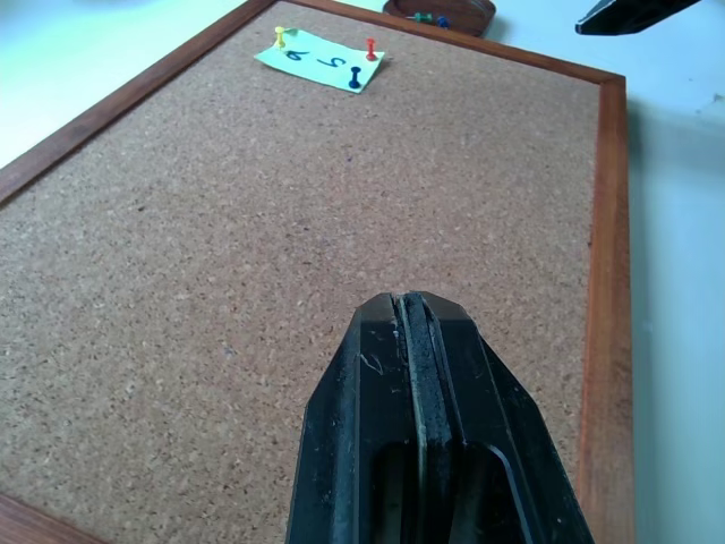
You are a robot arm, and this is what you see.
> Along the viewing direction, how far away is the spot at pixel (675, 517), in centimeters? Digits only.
14.1
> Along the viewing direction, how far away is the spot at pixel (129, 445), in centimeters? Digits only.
14.2
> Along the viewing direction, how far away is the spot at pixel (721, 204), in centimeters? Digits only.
23.8
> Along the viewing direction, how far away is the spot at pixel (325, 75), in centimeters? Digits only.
29.4
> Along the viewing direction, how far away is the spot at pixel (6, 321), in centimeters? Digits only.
16.5
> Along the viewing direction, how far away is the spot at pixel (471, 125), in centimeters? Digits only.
27.6
